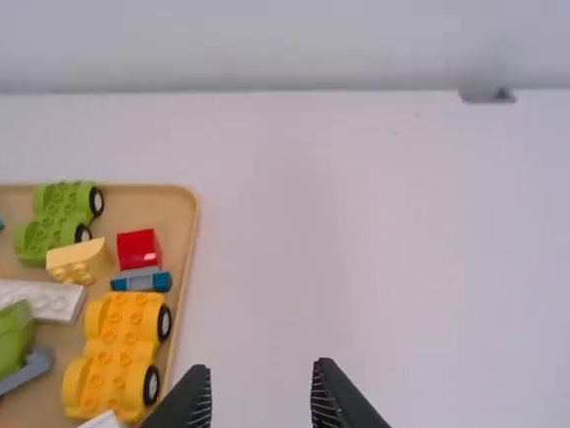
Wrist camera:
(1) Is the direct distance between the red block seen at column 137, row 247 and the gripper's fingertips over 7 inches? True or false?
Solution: true
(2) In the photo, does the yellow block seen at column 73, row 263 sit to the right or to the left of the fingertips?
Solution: left
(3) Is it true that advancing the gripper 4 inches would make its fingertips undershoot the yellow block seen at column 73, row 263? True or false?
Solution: true
